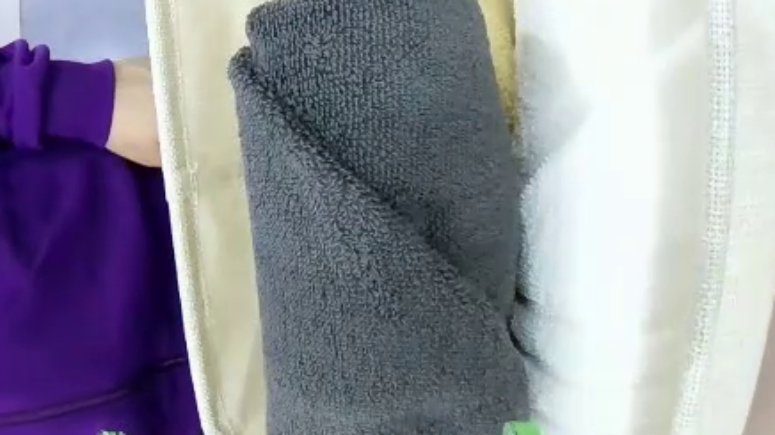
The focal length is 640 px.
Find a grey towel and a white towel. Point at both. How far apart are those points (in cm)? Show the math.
Grey towel: pixel (379, 167), depth: about 16.9 cm
White towel: pixel (608, 6), depth: about 17.3 cm
Offset across the image: about 9.2 cm
Depth offset = 17.3 - 16.9 = 0.4 cm
Straight-line distance = sqrt(offset across the image^2 + depth offset^2) = sqrt(9.2^2 + 0.4^2) = 9.2 cm
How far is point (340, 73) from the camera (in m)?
0.166
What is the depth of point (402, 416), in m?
0.176
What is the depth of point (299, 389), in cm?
18.8
